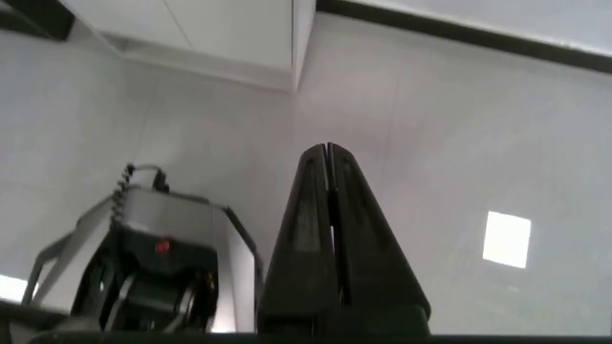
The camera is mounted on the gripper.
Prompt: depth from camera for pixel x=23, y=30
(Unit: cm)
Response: 103.6

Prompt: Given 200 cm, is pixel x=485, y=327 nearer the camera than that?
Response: Yes

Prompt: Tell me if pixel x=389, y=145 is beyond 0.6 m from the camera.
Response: Yes

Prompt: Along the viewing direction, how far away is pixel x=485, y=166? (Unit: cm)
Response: 104.6

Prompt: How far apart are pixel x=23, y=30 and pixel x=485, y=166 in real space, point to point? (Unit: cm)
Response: 161.4

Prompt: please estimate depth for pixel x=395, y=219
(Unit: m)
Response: 1.026

